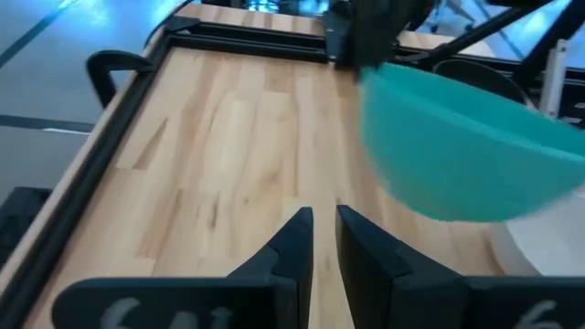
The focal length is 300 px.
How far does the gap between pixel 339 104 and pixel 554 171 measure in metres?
0.40

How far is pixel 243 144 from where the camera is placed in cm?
43.5

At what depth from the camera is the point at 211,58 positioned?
56.0 centimetres

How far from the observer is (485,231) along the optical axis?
394 millimetres

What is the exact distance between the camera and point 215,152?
0.42m

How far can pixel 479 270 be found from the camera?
0.36m

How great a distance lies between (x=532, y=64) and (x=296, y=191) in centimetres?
58.0

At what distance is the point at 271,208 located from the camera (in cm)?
37.4

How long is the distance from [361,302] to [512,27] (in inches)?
152.50

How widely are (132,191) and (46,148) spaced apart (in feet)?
4.75

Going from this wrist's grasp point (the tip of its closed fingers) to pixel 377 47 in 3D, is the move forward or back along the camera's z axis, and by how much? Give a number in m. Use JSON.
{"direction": "forward", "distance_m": 0.083}

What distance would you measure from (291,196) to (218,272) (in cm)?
12.9

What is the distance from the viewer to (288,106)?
0.50 metres

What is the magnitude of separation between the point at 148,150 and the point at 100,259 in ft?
0.51

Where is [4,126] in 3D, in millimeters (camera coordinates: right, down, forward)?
(-1445, -203, 1455)

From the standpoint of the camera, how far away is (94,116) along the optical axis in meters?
1.57

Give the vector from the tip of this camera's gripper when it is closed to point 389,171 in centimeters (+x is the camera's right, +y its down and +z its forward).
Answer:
(4.8, -1.7, 7.4)

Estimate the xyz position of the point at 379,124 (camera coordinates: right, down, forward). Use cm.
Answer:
(5.1, -2.6, 17.8)

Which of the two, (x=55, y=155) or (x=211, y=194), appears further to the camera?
(x=55, y=155)

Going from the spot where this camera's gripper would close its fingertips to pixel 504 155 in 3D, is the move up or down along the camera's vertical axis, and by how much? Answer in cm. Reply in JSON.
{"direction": "up", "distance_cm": 2.5}

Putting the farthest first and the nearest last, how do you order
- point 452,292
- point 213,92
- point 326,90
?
point 326,90 > point 213,92 > point 452,292

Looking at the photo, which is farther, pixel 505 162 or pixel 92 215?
pixel 92 215

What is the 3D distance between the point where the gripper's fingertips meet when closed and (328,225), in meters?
0.27

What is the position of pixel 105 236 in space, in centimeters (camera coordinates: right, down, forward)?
(-21.0, 7.6, 32.5)

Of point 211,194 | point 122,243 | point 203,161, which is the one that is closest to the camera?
point 122,243

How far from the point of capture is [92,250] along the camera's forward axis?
31.3 centimetres
